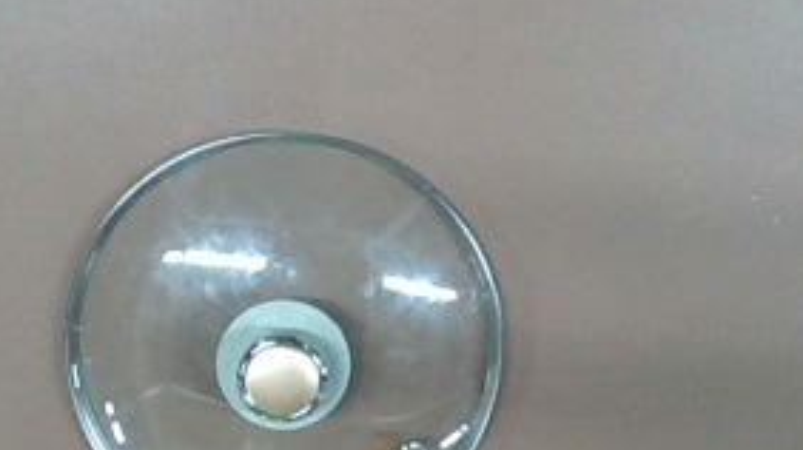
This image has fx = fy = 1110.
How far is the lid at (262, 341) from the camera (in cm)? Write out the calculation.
Physical size ≈ 23.8 cm
Opposite edges: (66, 341), (499, 341)
Size in pixels = 499 − 66 = 433 px
Distance = focal length × physical size ÷ size in pixels = 1110 × 23.8 ÷ 433 = 61.0 cm
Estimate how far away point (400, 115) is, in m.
0.593
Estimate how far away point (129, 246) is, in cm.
60.2
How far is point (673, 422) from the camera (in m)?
0.618
